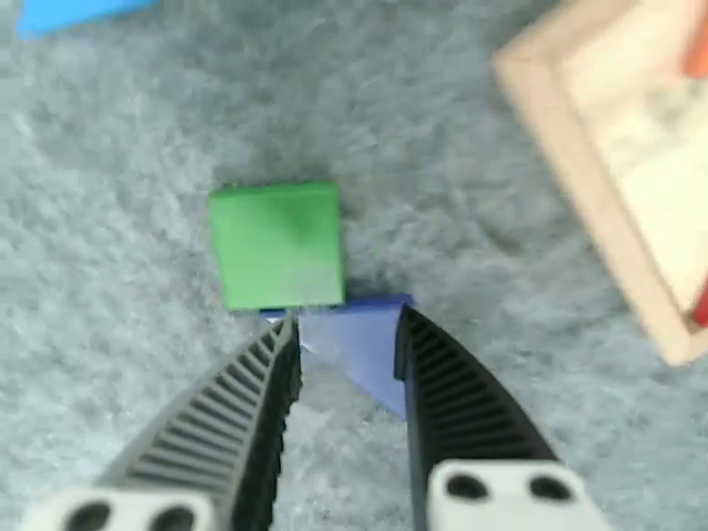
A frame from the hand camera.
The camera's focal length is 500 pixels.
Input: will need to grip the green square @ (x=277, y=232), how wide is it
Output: Approximately 3.6 centimeters
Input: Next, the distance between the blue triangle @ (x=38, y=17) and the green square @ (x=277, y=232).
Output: Approximately 7.3 centimeters
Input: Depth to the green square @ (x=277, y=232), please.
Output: Approximately 14.2 centimeters
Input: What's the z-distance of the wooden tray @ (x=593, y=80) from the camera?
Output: Approximately 13.2 centimeters
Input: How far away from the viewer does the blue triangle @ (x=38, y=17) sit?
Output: Approximately 10.7 centimeters
